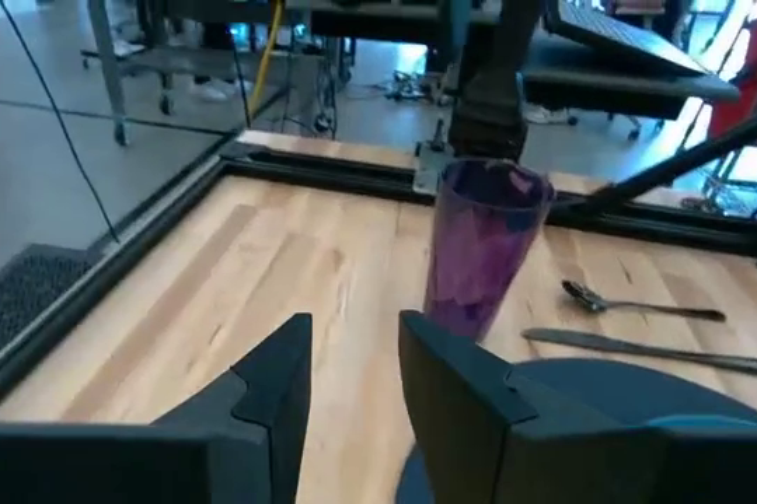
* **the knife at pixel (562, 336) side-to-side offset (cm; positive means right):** +23.1
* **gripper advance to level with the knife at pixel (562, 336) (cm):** 29.4
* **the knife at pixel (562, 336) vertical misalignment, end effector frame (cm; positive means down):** +17.0
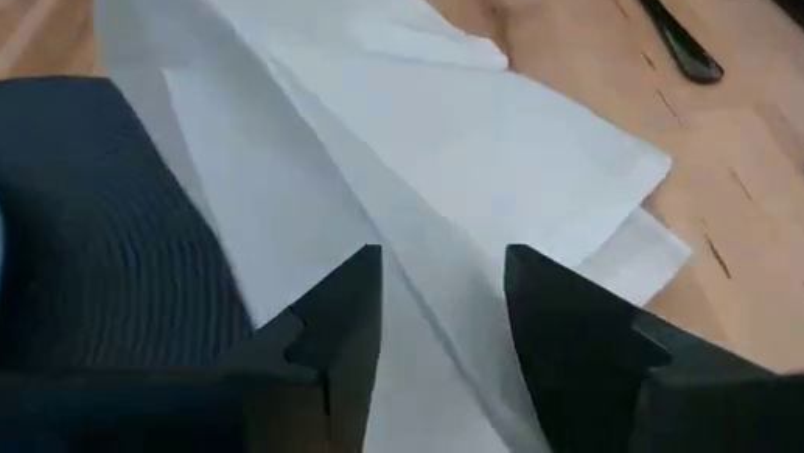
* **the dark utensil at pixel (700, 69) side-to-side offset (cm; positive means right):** +16.5
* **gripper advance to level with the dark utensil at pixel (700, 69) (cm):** 19.7
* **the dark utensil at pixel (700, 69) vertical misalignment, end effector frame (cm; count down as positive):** -1.2
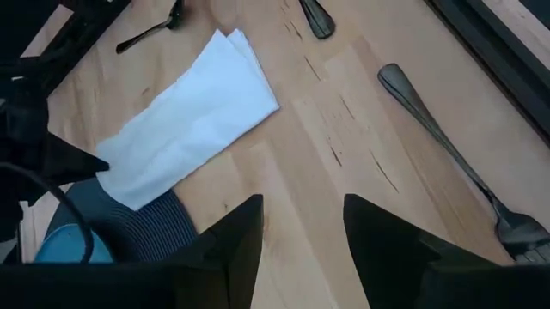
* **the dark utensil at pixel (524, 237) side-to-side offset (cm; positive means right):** +14.9
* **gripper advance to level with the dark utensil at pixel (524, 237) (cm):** 5.2
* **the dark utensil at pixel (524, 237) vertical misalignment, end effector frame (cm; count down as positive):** +5.5
